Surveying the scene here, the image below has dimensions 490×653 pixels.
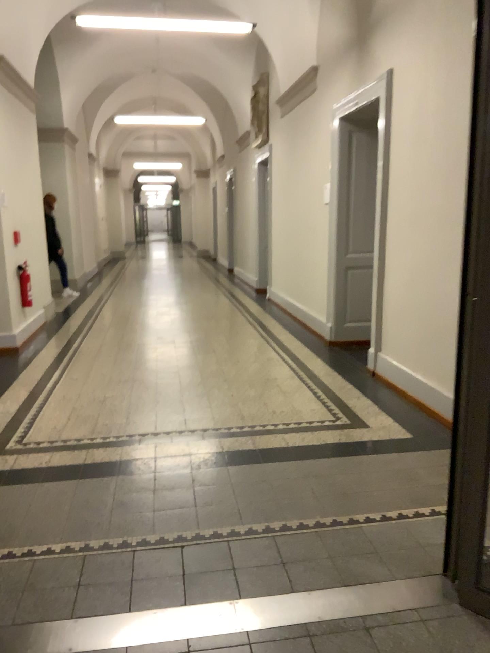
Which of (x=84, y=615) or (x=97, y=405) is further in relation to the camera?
(x=97, y=405)

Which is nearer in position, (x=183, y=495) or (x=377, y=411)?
(x=183, y=495)

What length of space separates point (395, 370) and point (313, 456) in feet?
5.11

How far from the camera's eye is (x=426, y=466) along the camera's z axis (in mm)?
2984

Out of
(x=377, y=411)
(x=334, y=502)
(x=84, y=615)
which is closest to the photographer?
(x=84, y=615)

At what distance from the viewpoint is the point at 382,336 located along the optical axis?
466cm

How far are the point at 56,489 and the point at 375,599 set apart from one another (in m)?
1.64

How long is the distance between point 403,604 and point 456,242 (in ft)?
7.31

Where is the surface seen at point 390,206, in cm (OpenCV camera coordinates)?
(116, -90, 435)

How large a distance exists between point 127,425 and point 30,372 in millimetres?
1625

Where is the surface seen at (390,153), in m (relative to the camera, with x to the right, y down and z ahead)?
(1.16, -1.32, 4.33)

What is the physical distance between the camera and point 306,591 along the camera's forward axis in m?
2.00

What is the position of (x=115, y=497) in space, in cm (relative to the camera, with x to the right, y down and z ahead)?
(-63, 88, 269)

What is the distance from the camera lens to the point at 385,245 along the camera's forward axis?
4.45 meters

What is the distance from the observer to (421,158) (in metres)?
3.90

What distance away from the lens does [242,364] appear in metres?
4.92

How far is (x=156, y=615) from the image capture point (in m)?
1.89

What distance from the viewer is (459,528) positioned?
77.2 inches

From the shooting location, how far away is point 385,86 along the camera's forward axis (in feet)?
14.7

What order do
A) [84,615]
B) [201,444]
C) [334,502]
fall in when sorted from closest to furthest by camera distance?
[84,615] → [334,502] → [201,444]

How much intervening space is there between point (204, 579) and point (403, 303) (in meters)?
2.86

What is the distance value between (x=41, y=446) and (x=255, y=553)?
65.9 inches
